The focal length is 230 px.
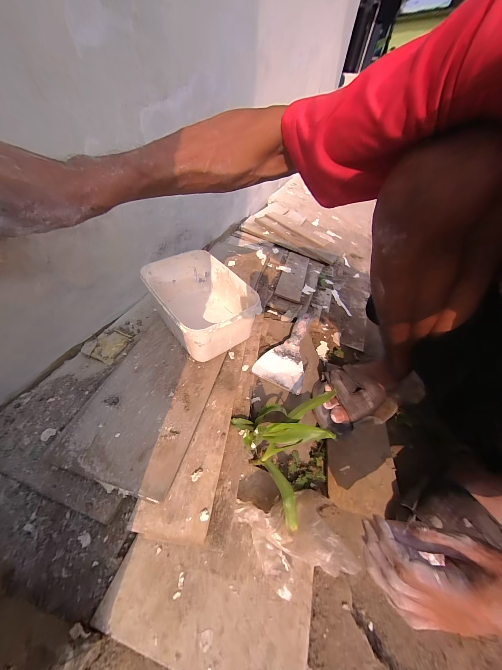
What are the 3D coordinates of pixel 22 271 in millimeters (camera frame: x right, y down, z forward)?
(-284, -79, 289)

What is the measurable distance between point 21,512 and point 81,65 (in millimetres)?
542

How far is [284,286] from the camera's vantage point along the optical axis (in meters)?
0.683

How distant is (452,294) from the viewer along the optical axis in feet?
0.883

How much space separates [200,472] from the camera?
30.1cm

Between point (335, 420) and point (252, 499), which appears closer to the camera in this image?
point (252, 499)

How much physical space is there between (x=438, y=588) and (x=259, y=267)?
0.567m

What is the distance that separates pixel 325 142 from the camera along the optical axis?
0.226 m

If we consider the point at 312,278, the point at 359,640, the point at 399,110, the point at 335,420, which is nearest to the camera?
the point at 399,110

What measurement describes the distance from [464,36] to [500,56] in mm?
33

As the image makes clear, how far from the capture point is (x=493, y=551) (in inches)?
8.23

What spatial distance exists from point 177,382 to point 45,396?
0.616 feet

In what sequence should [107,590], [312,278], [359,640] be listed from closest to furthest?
1. [107,590]
2. [359,640]
3. [312,278]

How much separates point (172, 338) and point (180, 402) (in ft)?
0.407

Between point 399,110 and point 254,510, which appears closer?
point 399,110

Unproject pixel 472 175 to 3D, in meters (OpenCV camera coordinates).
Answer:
(0.168, -0.120, 0.176)

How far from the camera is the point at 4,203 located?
0.182 meters

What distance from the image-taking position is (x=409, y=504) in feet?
1.206

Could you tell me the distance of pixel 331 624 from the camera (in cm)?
28.3

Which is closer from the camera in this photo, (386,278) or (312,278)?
(386,278)

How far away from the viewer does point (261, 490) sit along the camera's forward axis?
360 millimetres

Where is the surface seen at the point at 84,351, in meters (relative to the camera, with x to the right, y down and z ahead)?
(-0.281, 0.027, 0.391)

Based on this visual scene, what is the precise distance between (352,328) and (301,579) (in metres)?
0.555
